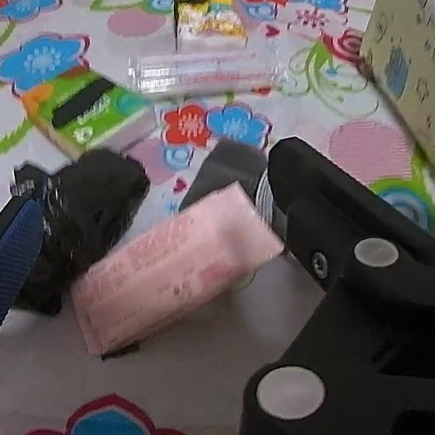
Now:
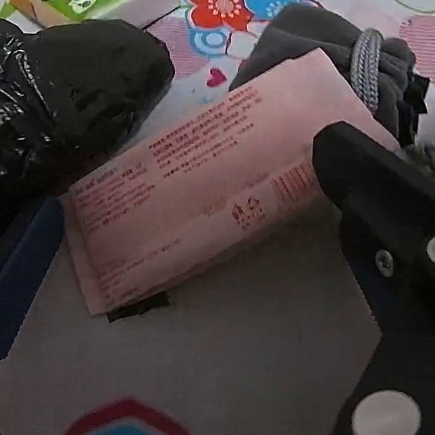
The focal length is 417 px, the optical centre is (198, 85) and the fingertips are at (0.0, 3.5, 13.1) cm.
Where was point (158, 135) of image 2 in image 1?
[133, 242]
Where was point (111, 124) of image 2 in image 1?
[106, 235]
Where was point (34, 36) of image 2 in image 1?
[58, 175]
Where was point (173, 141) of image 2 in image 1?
[141, 247]
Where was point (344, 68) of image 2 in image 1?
[252, 196]
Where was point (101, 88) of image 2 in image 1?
[101, 209]
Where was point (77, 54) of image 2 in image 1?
[85, 186]
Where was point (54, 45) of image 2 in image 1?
[71, 182]
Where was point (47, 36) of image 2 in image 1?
[66, 174]
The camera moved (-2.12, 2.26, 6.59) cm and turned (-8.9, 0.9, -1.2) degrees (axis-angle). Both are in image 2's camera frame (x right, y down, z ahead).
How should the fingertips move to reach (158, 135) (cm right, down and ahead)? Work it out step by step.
Match in image 1: (133, 242)
Lens distortion: too large to triangulate
Depth ≈ 11.4 cm
Right of the camera = (x - centre x) · depth / focal length = (158 - 198) · 11.4 / 417 = -1.1 cm
Down from the camera = (y - centre y) · depth / focal length = (135 - 85) · 11.4 / 417 = 1.4 cm
Offset = (right, down, depth) - fingertips = (-1.1, 1.4, 11.4) - (0.0, 3.5, 13.1) = (-1.1, -2.1, -1.7) cm
Would closing now pinch that exact spot? no
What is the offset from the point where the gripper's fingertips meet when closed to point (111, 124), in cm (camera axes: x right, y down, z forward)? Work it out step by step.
Match in image 1: (106, 235)
Lens distortion: too large to triangulate
Depth ≈ 11.8 cm
Right of the camera = (x - centre x) · depth / focal length = (111 - 198) · 11.8 / 417 = -2.5 cm
Down from the camera = (y - centre y) · depth / focal length = (124 - 85) · 11.8 / 417 = 1.1 cm
Offset = (right, down, depth) - fingertips = (-2.5, 1.1, 11.8) - (0.0, 3.5, 13.1) = (-2.5, -2.4, -1.3) cm
Would closing now pinch that exact spot? no
